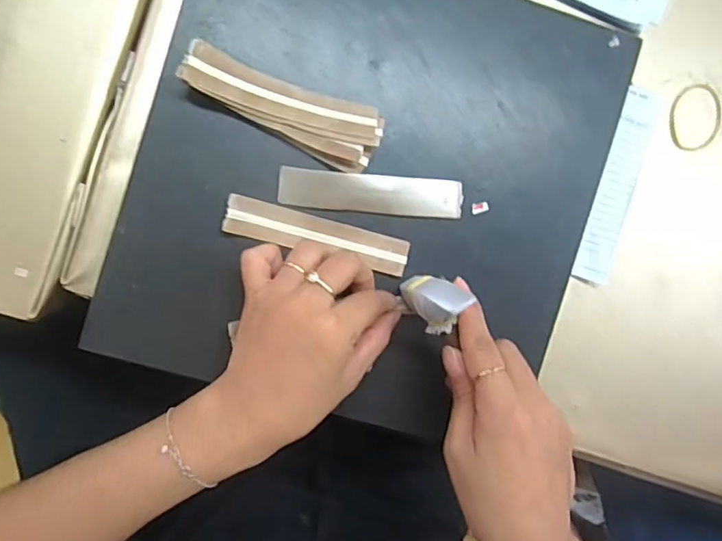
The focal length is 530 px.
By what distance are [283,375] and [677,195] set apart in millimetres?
321

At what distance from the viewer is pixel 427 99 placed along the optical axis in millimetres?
358

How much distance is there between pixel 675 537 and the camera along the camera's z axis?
1.926ft

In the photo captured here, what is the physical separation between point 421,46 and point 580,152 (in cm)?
13.0

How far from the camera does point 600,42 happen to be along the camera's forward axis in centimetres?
37.6

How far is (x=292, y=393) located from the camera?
283mm

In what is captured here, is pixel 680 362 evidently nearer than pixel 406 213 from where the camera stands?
No

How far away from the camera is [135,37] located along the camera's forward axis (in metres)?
0.353

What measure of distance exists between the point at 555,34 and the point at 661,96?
0.099 m

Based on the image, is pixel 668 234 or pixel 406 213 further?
pixel 668 234

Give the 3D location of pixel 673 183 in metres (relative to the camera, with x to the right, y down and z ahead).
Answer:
(0.230, -0.064, 0.407)

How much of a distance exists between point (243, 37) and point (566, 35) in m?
0.217

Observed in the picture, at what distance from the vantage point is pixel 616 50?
0.377 m

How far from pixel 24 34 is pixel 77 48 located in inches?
1.25

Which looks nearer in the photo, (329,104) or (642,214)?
(329,104)

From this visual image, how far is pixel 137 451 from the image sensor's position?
292 mm

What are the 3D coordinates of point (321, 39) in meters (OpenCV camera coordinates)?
(-0.026, -0.150, 0.347)

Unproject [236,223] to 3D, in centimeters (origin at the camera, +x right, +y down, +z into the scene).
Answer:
(-7.9, -2.9, 33.4)

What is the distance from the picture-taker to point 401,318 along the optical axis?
355 mm

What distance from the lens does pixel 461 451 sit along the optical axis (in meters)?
0.294

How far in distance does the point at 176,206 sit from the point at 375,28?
6.82 inches
